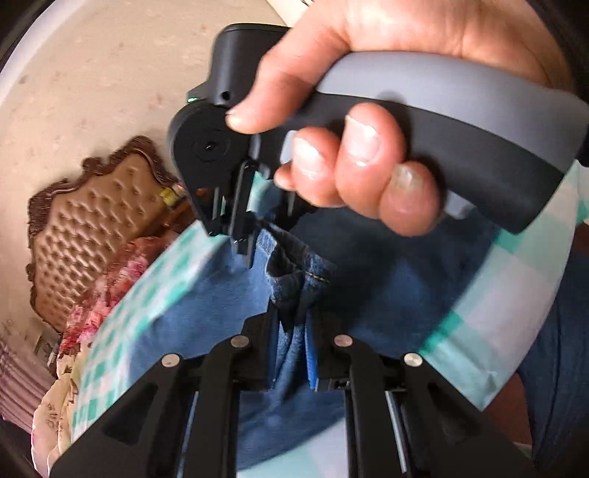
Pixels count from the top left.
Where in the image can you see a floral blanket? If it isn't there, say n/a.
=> 110,287
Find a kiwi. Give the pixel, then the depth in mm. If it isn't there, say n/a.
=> n/a
